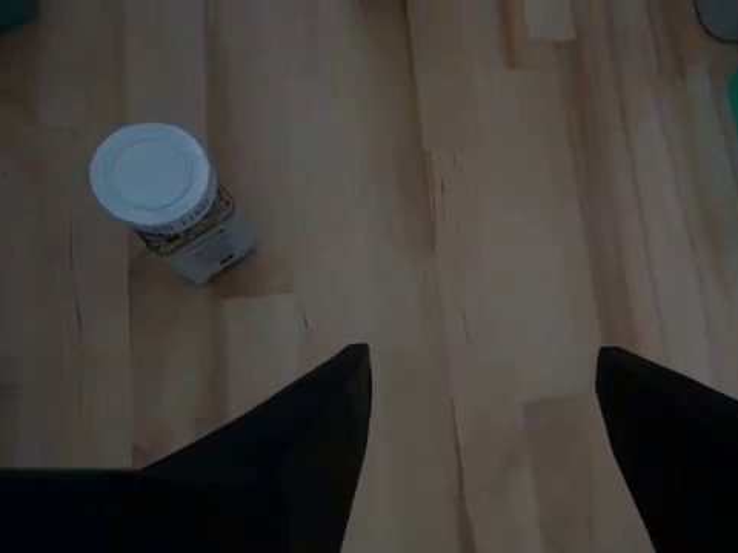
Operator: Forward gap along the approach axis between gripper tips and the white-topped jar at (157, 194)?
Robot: About 10.2 centimetres along the axis.
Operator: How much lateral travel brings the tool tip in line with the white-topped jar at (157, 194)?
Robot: That's 12.5 centimetres to the left.
